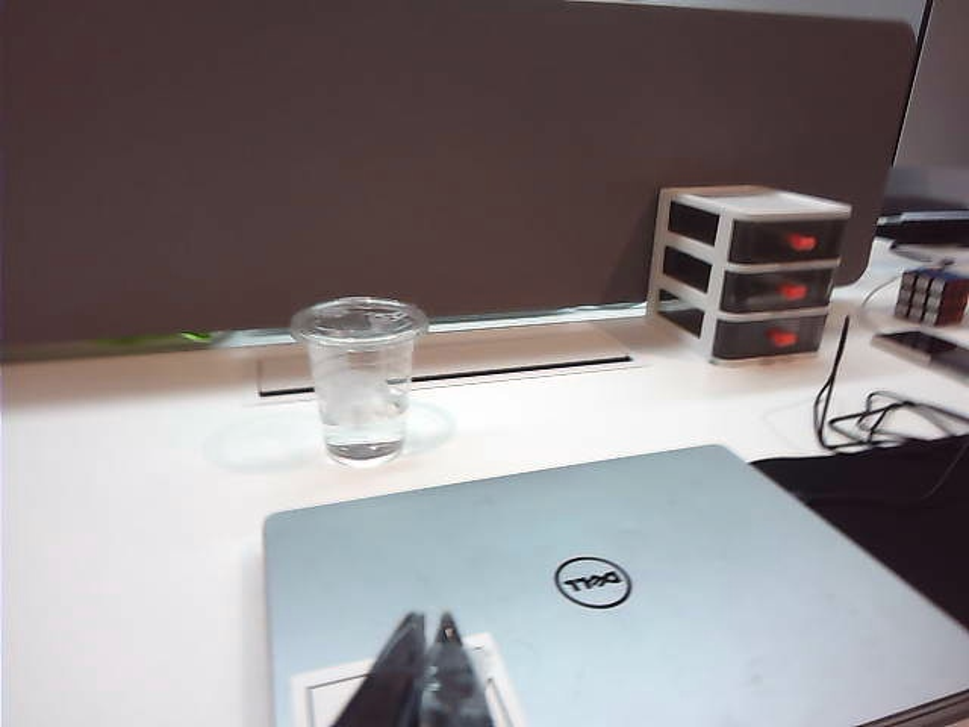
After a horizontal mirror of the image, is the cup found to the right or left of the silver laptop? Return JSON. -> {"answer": "right"}
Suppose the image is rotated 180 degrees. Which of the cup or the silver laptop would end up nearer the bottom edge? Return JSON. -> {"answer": "the cup"}
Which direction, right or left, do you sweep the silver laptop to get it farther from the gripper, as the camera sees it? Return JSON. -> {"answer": "right"}
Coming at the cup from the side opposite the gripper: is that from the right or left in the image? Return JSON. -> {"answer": "left"}
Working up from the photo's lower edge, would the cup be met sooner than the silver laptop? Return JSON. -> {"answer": "no"}
